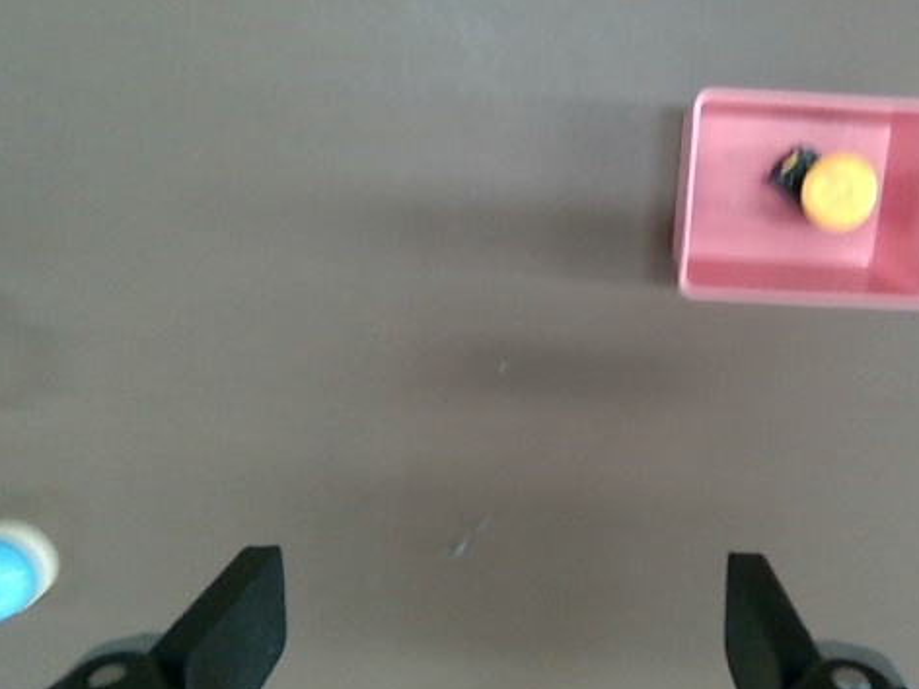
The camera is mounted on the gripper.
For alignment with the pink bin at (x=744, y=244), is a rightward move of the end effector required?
yes
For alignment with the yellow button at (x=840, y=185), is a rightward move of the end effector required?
yes
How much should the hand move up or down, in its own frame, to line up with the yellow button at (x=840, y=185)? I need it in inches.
Go 3.6in up.
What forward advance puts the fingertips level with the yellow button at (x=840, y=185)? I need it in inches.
About 9.3in along the axis.
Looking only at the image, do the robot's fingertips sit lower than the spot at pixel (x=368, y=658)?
No.
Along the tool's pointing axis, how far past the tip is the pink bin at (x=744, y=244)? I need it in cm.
Close to 32.1cm.
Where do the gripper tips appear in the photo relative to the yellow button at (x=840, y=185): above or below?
In the photo, the gripper tips are below the yellow button at (x=840, y=185).
